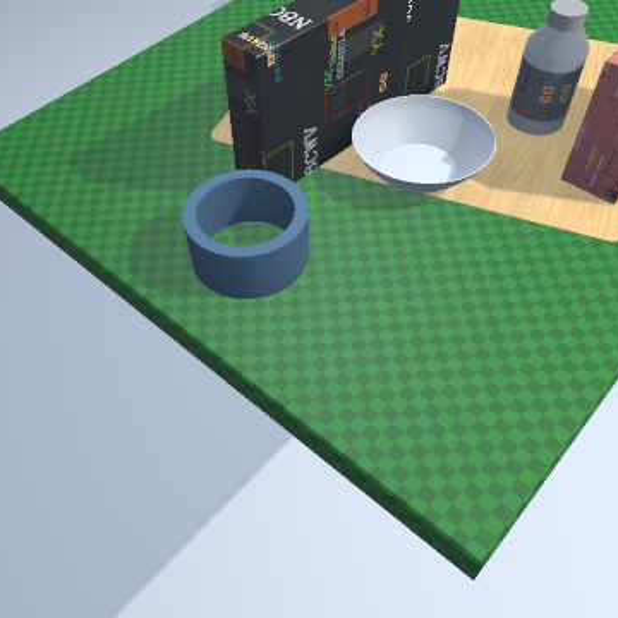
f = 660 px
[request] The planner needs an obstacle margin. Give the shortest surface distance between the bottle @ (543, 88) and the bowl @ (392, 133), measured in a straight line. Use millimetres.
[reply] 51
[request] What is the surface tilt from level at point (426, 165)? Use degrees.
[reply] 0
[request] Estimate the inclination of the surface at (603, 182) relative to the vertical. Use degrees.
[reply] 0
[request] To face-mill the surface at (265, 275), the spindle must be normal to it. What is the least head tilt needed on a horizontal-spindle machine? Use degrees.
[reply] 0
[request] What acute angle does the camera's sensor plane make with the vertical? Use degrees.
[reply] 52
